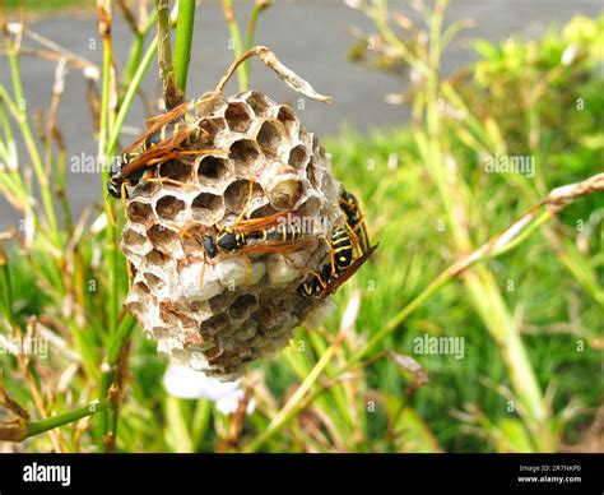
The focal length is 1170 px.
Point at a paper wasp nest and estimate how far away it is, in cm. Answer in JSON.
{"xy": [218, 198], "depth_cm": 17.7}
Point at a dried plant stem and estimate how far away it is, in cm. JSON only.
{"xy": [278, 69], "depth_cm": 18.0}
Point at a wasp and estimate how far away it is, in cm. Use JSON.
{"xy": [254, 231], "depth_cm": 17.5}
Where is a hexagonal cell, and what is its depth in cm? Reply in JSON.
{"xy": [244, 156], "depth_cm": 17.9}
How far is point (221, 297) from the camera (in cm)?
18.0
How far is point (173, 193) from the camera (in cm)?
17.6
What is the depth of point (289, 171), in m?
0.174
